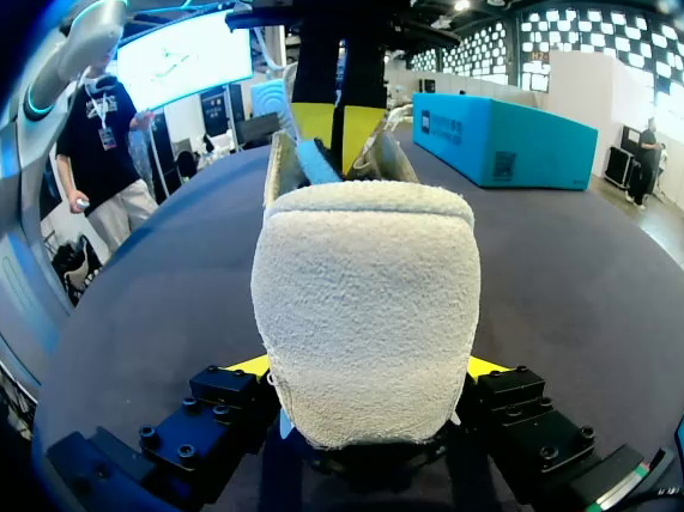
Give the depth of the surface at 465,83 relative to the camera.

186.3 in

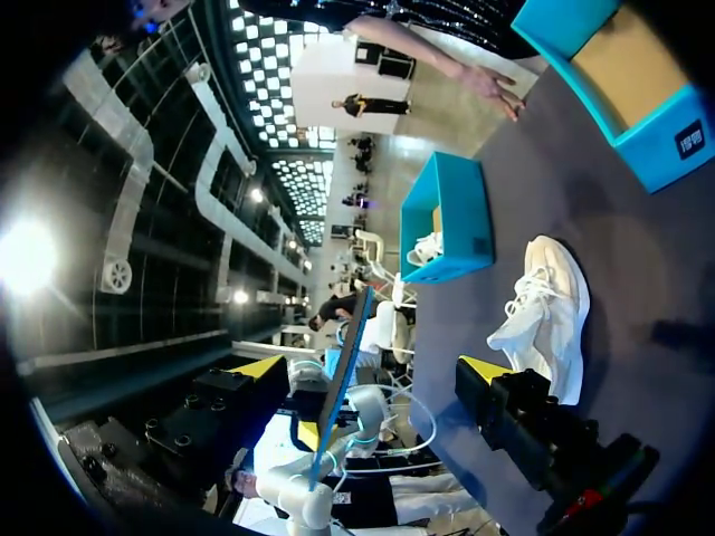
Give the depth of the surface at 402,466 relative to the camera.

83.7 in

